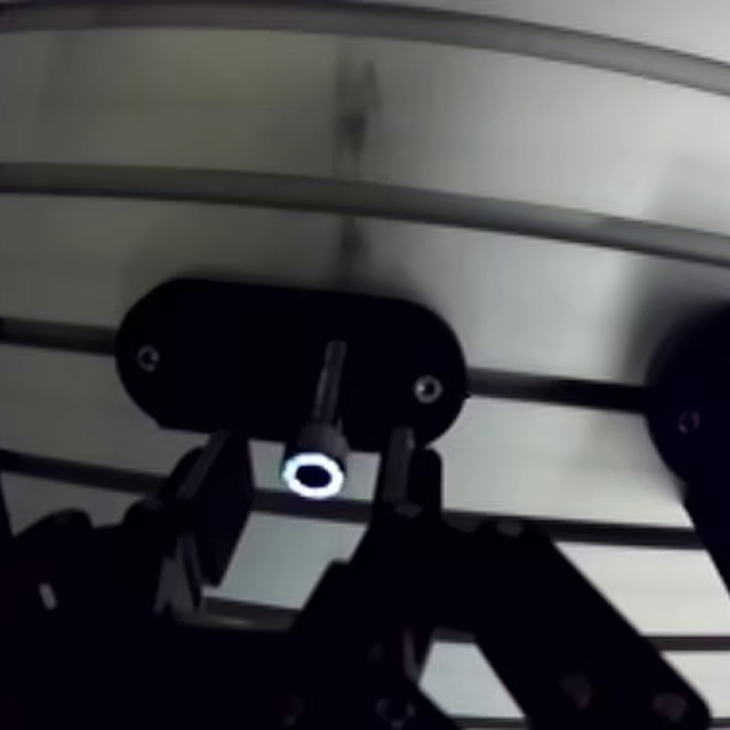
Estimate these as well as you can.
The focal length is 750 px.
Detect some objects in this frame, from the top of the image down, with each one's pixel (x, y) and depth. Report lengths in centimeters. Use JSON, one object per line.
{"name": "black oval plate", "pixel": [206, 356], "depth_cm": 20.5}
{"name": "metal bolt", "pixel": [428, 389], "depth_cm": 21.2}
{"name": "metal bolt", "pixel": [577, 688], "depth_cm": 9.2}

